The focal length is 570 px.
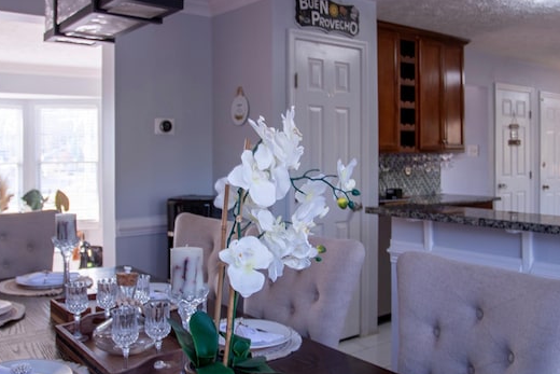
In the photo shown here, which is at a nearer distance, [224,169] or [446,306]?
[446,306]

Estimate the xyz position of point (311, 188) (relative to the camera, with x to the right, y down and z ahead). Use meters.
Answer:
(0.05, 0.00, 0.94)

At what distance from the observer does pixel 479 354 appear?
1.31m

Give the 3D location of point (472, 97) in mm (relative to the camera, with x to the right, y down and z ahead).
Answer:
(2068, -961, 6197)

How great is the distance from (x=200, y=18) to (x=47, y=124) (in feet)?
15.4

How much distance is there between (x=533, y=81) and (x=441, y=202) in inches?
118

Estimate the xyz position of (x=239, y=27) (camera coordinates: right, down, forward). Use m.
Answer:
(-0.28, -1.09, 3.90)

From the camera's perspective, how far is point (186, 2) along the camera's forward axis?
3.98 meters

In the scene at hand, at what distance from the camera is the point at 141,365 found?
1196 mm

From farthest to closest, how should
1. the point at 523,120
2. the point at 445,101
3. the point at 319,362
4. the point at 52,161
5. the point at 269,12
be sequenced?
the point at 52,161, the point at 523,120, the point at 445,101, the point at 269,12, the point at 319,362

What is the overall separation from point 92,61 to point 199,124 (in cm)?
361

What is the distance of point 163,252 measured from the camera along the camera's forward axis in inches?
157

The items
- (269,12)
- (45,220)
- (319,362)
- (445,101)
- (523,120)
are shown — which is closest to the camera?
(319,362)

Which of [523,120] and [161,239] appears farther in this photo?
[523,120]

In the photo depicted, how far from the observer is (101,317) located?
1.57m

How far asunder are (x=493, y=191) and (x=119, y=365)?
554cm

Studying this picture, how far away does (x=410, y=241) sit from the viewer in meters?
2.71

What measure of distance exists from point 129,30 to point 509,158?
17.8 feet

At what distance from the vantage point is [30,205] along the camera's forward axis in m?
7.30

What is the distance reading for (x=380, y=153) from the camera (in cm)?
482

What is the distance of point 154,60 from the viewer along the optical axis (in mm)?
3904

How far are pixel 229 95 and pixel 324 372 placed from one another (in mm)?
2941

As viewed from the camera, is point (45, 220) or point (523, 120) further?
point (523, 120)
